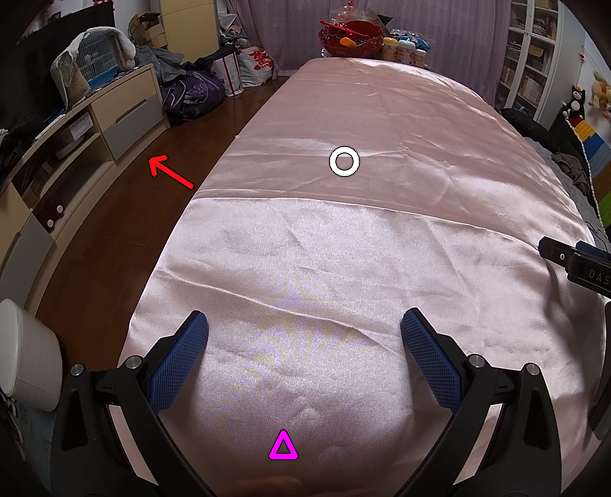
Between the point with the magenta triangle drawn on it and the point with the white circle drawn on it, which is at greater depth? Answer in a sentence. The point with the white circle drawn on it sits farther back.
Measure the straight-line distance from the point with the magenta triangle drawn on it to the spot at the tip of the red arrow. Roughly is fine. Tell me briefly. About 1296 mm, straight-line.
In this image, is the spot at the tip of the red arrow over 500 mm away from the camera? Yes
